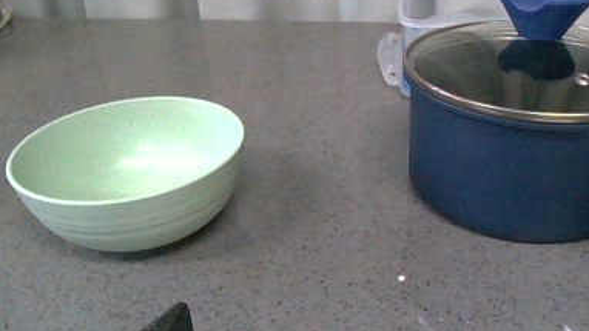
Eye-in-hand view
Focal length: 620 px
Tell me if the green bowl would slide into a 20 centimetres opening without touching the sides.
Yep.
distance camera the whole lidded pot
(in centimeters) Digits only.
33.7
